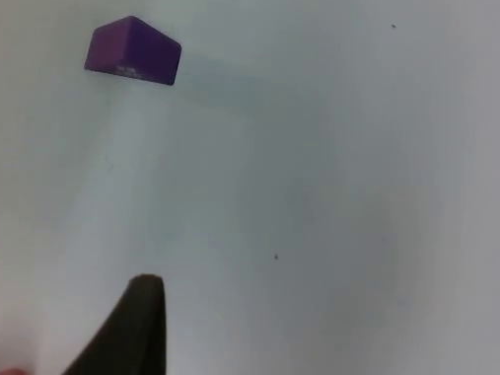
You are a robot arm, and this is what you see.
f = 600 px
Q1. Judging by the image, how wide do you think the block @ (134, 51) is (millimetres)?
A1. I'd say 36 mm.

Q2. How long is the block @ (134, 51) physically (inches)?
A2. around 2.3 in

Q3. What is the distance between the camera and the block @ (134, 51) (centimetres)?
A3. 36.0 cm, roughly.

